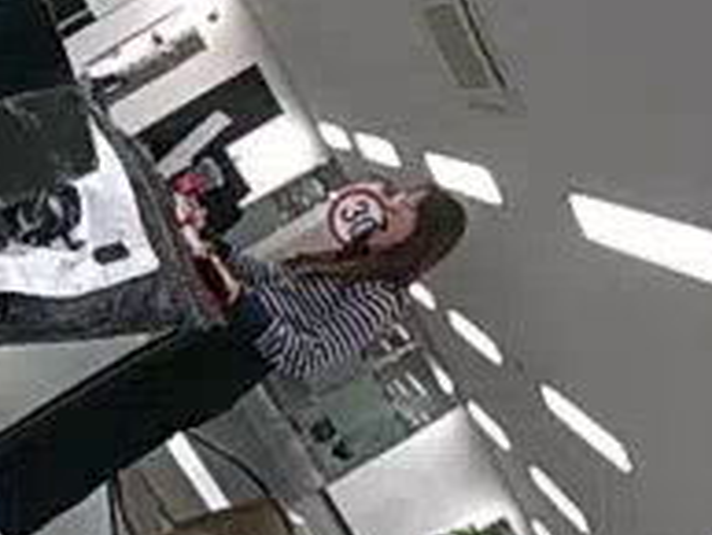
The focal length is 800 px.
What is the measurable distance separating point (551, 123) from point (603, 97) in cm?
51.9

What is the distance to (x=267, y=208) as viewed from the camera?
23.226ft

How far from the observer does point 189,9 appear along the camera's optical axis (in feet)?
22.496

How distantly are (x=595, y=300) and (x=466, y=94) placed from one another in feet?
4.588

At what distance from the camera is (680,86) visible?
3.159 metres

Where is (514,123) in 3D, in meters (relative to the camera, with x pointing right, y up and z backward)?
(0.840, 0.783, -4.466)

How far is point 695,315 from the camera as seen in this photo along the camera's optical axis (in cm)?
392.8

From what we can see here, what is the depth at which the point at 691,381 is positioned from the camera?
4.264 m

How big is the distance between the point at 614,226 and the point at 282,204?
3.581m

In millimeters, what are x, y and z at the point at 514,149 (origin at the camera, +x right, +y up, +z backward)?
(869, 665, -4624)

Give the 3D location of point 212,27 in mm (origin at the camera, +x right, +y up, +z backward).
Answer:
(-1278, 2113, -6917)

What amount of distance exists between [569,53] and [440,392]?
4.373 metres

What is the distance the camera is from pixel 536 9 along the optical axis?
3.720 meters

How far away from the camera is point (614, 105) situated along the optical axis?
11.744 ft

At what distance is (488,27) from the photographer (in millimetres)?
4162

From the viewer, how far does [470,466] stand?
24.726ft
